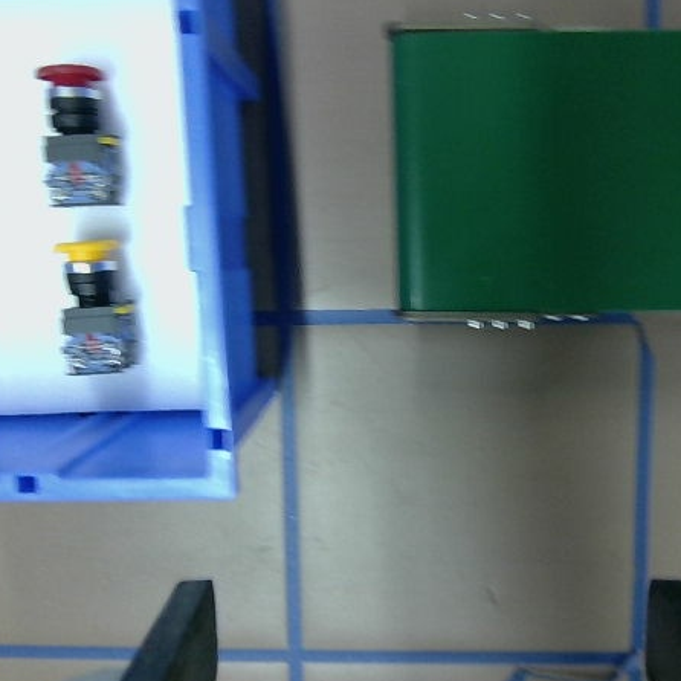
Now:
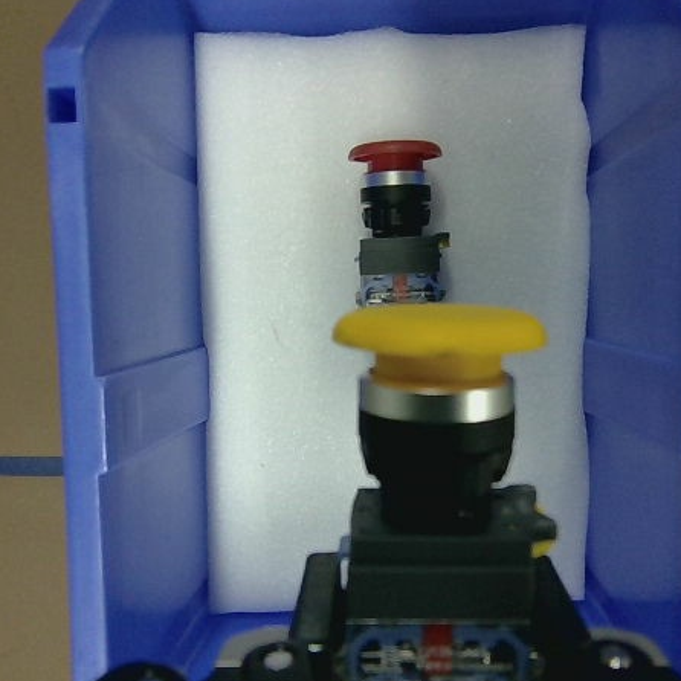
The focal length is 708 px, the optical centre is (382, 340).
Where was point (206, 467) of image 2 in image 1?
out of view
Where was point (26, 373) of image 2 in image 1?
out of view
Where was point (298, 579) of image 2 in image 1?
[35, 389]
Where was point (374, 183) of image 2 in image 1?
[53, 95]
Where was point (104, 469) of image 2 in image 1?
out of view
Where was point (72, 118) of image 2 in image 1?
out of view
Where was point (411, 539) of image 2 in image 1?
moved
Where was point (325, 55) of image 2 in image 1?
[26, 1]
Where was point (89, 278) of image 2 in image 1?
out of view
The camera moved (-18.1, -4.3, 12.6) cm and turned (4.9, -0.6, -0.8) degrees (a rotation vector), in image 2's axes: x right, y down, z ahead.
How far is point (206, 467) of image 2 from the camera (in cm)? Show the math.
In image 1: out of view, so can't triangulate
Estimated depth ~ 32.6 cm
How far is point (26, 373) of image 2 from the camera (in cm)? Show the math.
In image 1: out of view, so can't triangulate
Estimated depth ~ 34.9 cm
